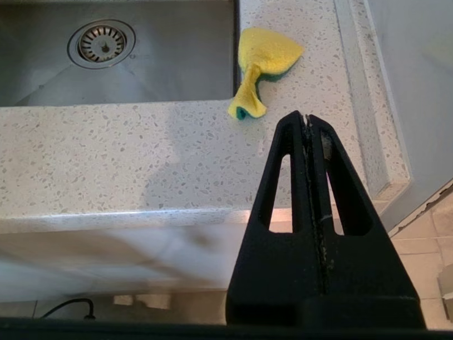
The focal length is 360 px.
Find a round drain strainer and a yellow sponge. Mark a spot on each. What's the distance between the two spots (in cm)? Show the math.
Round drain strainer: pixel (102, 41), depth ≈ 62.0 cm
Yellow sponge: pixel (267, 52), depth ≈ 29.6 cm
Gap in the image plane ≈ 30.7 cm
Depth gap = 62.0 - 29.6 = 32.4 cm
Straight-line distance = sqrt(gap in the image plane^2 + depth gap^2) = sqrt(30.7^2 + 32.4^2) = 44.6 cm
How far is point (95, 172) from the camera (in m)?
0.255
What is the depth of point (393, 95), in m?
0.242
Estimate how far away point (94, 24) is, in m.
0.637
